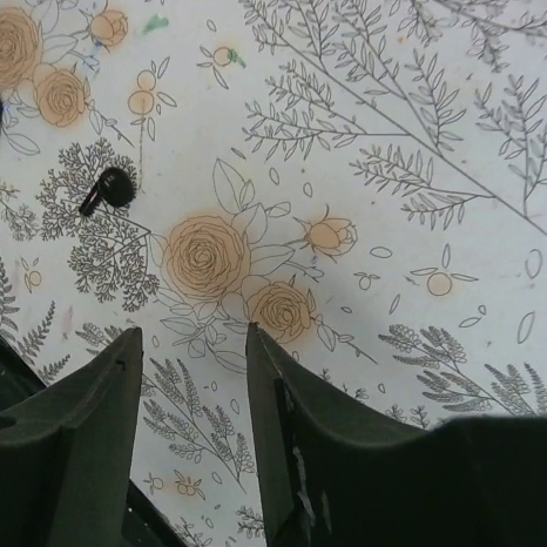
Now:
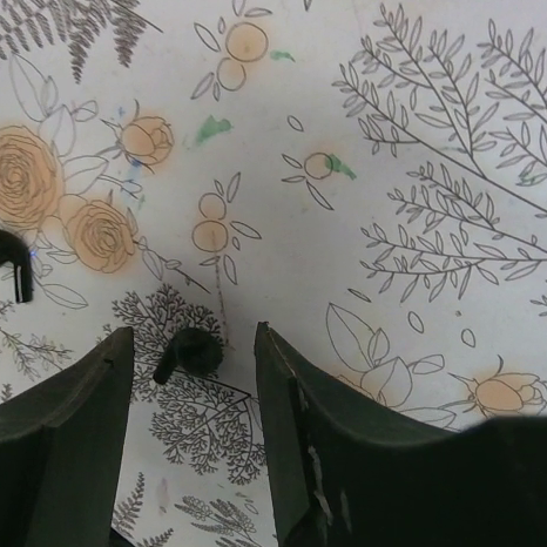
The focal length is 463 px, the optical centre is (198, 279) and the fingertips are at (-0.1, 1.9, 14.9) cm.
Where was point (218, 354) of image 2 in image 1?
[131, 192]
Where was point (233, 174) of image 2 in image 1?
[164, 57]
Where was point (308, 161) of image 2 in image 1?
[216, 52]
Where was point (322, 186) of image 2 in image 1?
[223, 71]
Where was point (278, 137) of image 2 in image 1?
[199, 34]
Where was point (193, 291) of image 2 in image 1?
[121, 144]
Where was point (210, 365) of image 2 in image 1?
[122, 202]
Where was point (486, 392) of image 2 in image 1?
[316, 233]
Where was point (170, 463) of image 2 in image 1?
[79, 292]
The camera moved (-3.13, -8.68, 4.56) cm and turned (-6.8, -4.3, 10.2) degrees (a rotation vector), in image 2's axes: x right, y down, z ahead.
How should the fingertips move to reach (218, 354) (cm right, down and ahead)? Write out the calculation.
Same point in image 1: (131, 192)
Lens distortion: small
Corrected for the turn = (131, 192) rotated by (6.8, 4.3, -10.2) degrees = (145, 145)
Parallax in y = 145 - 354 = -209 px
Pixels from centre = 145 - 279 = -134 px
Depth = (focal length · move down - pixels from centre · move ahead) / parallax = (463 · (-8.68) - (-134) · 4.56) / (-209) = (-4018.84 - (-611.04)) / (-209) = -3407.8 / (-209) = 16.3 cm
Right of the camera = (x - centre x) · depth / focal length = (218 - 198) · 16.3 / 463 = 0.7 cm
Down from the camera = (y - centre y) · depth / focal length = (354 - 279) · 16.3 / 463 = 2.6 cm
Offset = (right, down, depth) - fingertips = (0.7, 2.6, 16.3) - (-0.1, 1.9, 14.9) = (0.8, 0.7, 1.4) cm
Between the fingers? maybe
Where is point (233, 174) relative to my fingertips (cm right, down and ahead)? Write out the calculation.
Same point in image 1: (164, 57)
Lens distortion: small
Corrected for the turn = (164, 57) rotated by (6.8, 4.3, -10.2) degrees = (151, -6)
Parallax in y = -6 - 174 = -180 px
Pixels from centre = -6 - 279 = -285 px
Depth = (focal length · move down - pixels from centre · move ahead) / parallax = (463 · (-8.68) - (-285) · 4.56) / (-180) = (-4018.84 - (-1299.6)) / (-180) = -2719.24 / (-180) = 15.1 cm
Right of the camera = (x - centre x) · depth / focal length = (233 - 198) · 15.1 / 463 = 1.1 cm
Down from the camera = (y - centre y) · depth / focal length = (174 - 279) · 15.1 / 463 = -3.4 cm
Offset = (right, down, depth) - fingertips = (1.1, -3.4, 15.1) - (-0.1, 1.9, 14.9) = (1.2, -5.3, 0.2) cm
Between the fingers? no
